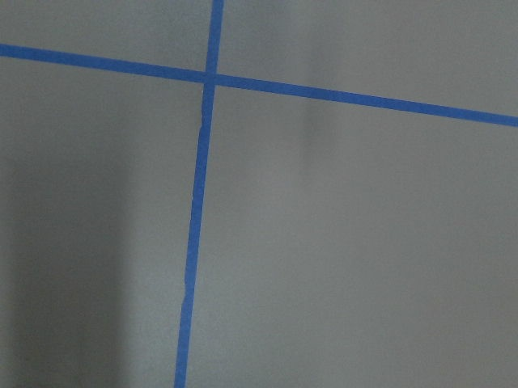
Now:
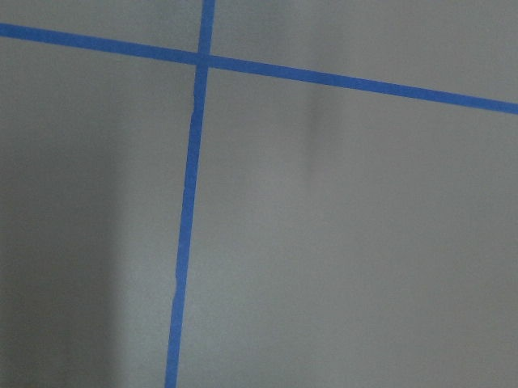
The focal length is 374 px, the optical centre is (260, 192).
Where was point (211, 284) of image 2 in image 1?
[218, 290]
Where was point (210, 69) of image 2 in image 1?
[216, 86]
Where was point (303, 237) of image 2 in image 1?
[305, 244]
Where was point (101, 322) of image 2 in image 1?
[114, 326]
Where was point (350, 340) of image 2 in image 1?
[351, 344]
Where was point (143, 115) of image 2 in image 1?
[154, 130]
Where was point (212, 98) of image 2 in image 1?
[218, 113]
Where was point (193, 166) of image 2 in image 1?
[201, 177]
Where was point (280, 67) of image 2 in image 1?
[282, 84]
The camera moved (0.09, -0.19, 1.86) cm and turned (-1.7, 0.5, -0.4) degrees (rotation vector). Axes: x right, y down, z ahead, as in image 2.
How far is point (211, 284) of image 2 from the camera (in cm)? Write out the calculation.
Match in image 1: (218, 290)
Lens distortion: small
With the camera's turn undone = (218, 290) rotated by (1.7, -0.5, 0.4) degrees = (214, 278)
Parallax in y = 278 - 284 = -6 px, too small to triangulate
Depth by eye: about 32.8 cm
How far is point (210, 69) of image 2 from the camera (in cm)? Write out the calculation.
Match in image 1: (216, 86)
Lens distortion: small
With the camera's turn undone = (216, 86) rotated by (1.7, -0.5, 0.4) degrees = (213, 73)
Parallax in y = 73 - 69 = 4 px, too small to triangulate
Depth by eye: about 31.3 cm
